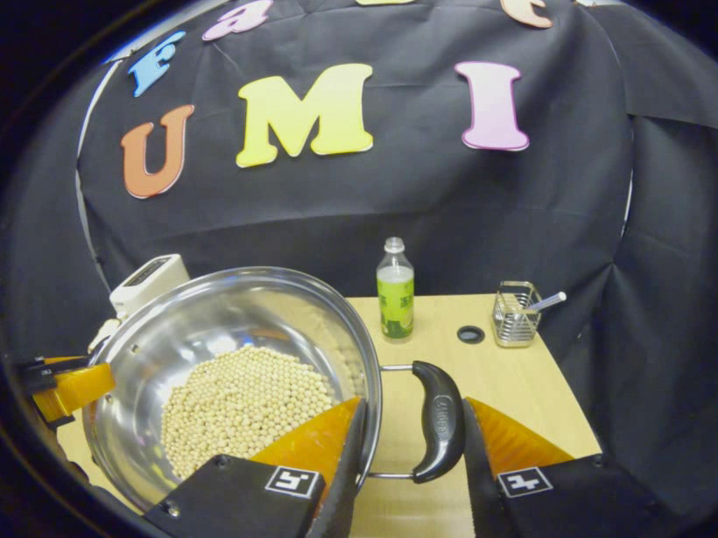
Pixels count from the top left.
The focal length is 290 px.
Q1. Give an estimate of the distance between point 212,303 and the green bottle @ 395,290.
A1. About 0.282 metres

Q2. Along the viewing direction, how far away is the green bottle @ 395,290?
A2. About 0.451 metres

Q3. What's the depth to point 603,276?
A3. About 0.672 metres

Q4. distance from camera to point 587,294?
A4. About 0.708 metres

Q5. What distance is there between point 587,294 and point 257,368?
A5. About 0.975 metres

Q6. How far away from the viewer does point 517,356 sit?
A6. About 0.428 metres

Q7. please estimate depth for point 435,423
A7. About 0.111 metres

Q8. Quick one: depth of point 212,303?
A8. About 0.269 metres

